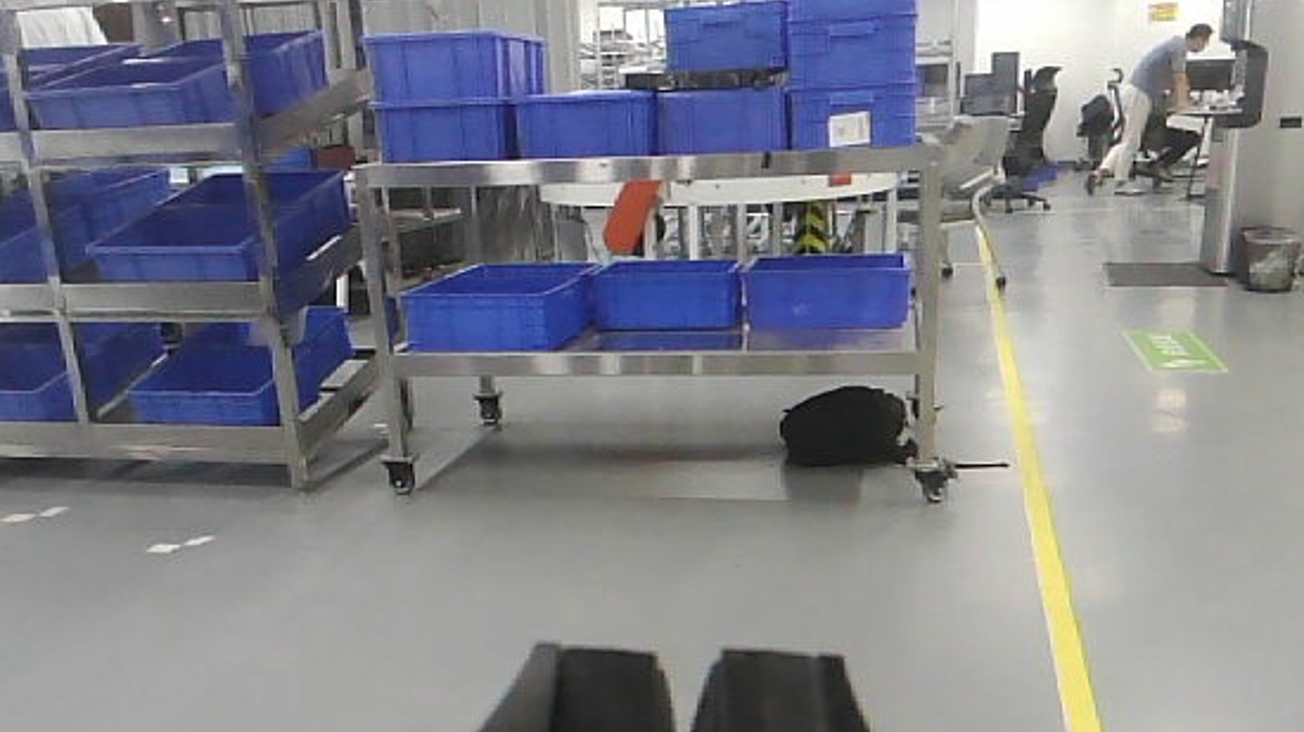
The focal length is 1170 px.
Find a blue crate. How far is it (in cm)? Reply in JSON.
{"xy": [484, 306], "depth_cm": 290.7}
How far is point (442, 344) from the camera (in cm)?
296.2
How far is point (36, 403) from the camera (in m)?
3.173
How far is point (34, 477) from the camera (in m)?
3.231
